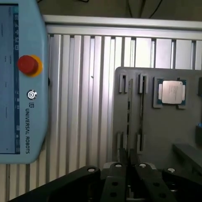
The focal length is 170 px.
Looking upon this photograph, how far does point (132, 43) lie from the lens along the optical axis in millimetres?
323

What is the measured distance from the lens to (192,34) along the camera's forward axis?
31.0 centimetres

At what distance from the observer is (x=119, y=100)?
1.035 ft

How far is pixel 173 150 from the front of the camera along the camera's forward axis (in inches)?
12.08

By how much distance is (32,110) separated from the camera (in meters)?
0.292

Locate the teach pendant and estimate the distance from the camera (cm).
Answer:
[8, 84], 29.9 cm

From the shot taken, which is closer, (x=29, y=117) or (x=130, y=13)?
(x=29, y=117)

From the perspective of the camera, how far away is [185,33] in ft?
1.023

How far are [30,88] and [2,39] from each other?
9.8 cm

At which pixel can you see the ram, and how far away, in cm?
[129, 113], 31.2 cm

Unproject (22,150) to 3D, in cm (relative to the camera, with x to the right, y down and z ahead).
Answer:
(-13.6, 8.6, 29.6)

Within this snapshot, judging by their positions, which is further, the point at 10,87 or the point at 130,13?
the point at 130,13

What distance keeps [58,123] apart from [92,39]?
17.7cm

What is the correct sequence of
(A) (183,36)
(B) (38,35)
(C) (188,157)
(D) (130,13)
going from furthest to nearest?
(D) (130,13)
(A) (183,36)
(B) (38,35)
(C) (188,157)

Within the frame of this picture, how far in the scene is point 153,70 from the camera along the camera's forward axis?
30.9 cm

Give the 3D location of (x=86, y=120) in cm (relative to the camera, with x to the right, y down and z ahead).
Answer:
(-2.9, 3.8, 32.8)

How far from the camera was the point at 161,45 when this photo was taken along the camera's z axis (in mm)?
315

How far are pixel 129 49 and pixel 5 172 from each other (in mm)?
344

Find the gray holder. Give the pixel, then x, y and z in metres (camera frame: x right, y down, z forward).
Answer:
(164, 135), at (0.122, 0.066, 0.308)

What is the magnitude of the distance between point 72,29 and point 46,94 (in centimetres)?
13.8
